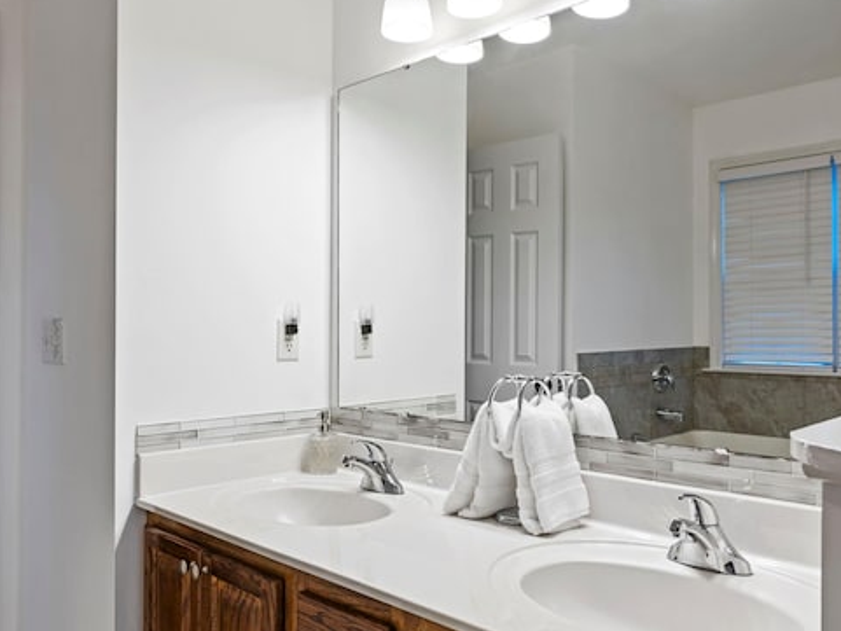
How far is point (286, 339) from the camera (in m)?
1.99
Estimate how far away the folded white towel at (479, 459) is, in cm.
148.4
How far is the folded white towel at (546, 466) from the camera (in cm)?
142.0
